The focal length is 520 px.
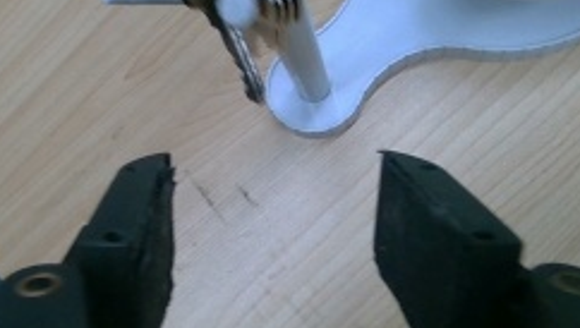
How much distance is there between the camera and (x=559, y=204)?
0.292 meters

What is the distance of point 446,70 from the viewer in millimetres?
312

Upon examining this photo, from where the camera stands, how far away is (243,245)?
1.033 ft

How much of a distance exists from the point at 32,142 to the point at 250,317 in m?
0.195

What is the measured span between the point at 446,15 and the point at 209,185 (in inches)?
6.66

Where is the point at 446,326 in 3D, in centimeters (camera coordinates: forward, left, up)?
(7.9, -2.3, -2.4)

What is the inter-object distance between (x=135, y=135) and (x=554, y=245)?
25.2 cm

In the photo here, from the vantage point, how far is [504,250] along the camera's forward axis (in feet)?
0.246

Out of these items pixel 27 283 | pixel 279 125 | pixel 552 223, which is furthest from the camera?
pixel 279 125

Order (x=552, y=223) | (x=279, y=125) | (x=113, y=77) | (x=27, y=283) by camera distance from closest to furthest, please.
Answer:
(x=27, y=283)
(x=552, y=223)
(x=279, y=125)
(x=113, y=77)

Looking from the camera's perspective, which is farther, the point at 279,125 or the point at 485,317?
the point at 279,125

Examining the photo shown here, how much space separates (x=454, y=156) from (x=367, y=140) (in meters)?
0.048

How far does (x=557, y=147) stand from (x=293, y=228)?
0.487ft

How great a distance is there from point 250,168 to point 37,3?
0.681ft

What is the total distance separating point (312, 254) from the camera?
0.308m

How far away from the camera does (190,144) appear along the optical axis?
32.9cm

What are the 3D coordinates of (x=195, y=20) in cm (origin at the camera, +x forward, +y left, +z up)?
(34.2, 6.4, 9.6)

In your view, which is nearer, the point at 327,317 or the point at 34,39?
the point at 327,317

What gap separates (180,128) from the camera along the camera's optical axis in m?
0.332

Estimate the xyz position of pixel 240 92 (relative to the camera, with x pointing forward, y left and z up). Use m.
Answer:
(0.329, 0.032, 0.046)

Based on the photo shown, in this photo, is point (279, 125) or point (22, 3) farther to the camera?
point (22, 3)

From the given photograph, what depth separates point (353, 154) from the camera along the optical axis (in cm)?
31.3

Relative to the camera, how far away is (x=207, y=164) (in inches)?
12.82
